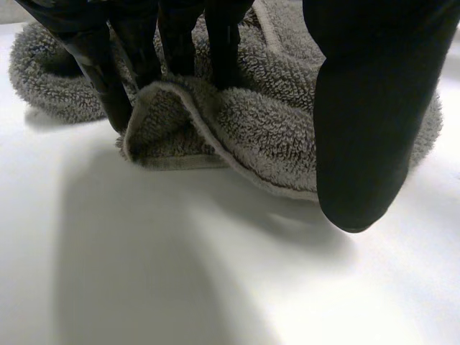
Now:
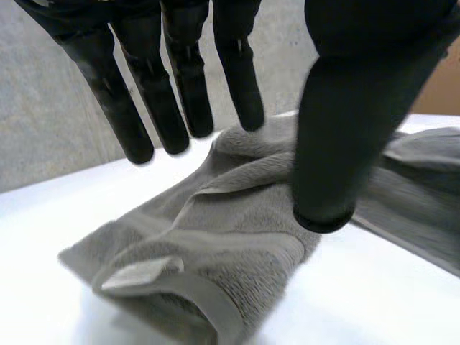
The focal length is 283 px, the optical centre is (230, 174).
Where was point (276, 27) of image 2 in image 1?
out of view
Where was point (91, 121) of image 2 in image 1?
out of view
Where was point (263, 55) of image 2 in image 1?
out of view
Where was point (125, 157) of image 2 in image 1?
hidden
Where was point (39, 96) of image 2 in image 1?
out of view
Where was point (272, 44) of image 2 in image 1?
out of view
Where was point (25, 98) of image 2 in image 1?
out of view
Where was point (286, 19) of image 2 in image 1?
out of view
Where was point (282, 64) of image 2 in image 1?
out of view
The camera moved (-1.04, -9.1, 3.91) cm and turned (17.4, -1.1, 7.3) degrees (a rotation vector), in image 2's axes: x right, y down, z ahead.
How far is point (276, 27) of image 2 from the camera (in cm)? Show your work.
Match in image 1: out of view, so can't triangulate
Depth ≈ 84.3 cm
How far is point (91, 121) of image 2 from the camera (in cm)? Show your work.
Match in image 1: out of view, so can't triangulate
Depth ≈ 63.0 cm
